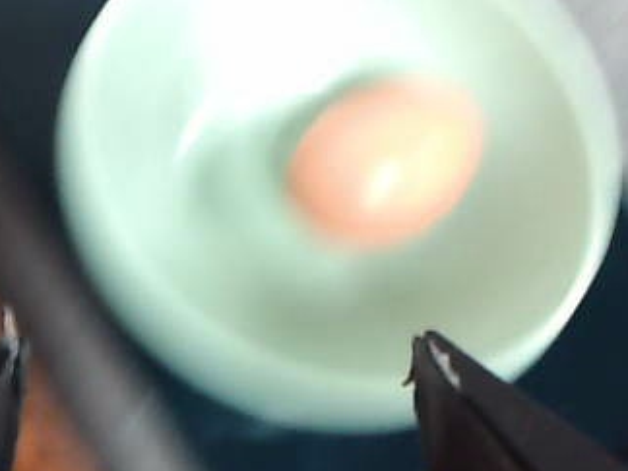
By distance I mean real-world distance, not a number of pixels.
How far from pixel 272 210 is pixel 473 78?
73 millimetres

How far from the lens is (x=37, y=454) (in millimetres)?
186

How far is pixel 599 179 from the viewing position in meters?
0.234

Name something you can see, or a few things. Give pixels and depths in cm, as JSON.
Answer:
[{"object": "egg", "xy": [386, 163], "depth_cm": 26.6}]

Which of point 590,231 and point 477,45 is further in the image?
point 477,45

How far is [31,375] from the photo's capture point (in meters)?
0.246

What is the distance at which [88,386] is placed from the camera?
249 mm

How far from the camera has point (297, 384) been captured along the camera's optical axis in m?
0.210

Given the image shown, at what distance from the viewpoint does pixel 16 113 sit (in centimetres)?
26.2

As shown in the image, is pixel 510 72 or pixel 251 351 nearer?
pixel 251 351

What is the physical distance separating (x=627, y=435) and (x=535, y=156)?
0.092m

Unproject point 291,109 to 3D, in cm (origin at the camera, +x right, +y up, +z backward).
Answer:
(-0.7, 4.0, -27.9)

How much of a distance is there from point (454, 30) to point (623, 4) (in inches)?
3.81

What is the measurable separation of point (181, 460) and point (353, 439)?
0.165ft

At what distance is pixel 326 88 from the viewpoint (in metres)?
0.278

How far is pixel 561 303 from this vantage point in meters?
0.222

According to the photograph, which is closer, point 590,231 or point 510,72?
point 590,231

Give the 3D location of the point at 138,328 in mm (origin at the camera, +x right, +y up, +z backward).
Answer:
(-51, -27, -257)
